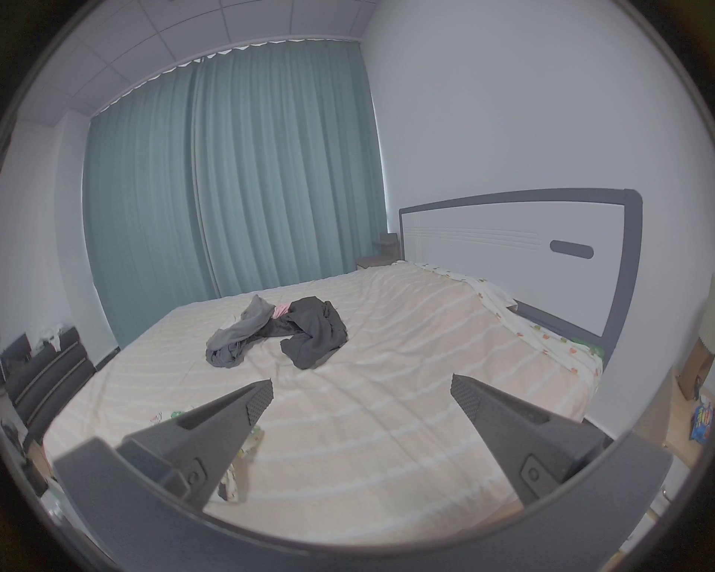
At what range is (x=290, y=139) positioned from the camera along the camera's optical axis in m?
1.38

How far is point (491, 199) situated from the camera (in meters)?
0.67

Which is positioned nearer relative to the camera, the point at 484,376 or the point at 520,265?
the point at 484,376

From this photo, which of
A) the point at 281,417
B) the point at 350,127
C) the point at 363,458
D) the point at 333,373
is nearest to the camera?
the point at 363,458

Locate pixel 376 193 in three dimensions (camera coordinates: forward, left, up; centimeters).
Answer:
(176.1, -18.6, 89.6)

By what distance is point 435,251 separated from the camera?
114.8 cm

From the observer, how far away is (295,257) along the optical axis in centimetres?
168.9

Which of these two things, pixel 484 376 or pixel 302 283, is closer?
pixel 484 376

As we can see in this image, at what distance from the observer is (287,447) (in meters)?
0.29

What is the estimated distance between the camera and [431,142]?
948mm

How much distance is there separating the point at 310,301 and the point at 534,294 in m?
0.82

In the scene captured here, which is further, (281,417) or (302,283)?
(302,283)

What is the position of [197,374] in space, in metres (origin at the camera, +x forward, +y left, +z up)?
(0.495, 0.536, -0.296)

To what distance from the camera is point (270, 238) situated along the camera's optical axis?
5.181ft

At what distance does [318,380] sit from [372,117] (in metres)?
2.16

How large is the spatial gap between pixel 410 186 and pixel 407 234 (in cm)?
37.1

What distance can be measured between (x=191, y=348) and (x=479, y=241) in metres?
1.37

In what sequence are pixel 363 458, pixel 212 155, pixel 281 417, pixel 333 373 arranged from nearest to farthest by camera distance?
pixel 363 458 → pixel 281 417 → pixel 333 373 → pixel 212 155

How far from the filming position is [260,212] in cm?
147.6

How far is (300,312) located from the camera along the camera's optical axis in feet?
2.00

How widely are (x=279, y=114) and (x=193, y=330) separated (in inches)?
71.98

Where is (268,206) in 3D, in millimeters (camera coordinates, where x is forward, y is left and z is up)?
(1502, 762, 683)

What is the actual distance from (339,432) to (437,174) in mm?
1260
